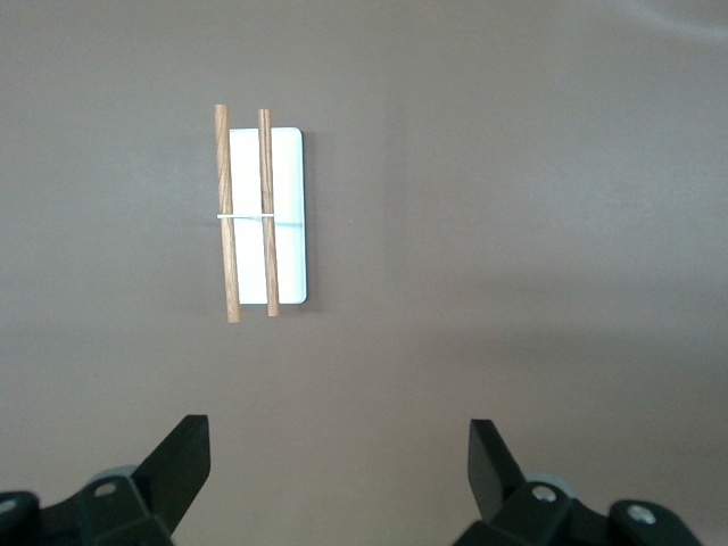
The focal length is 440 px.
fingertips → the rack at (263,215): 39.4 centimeters
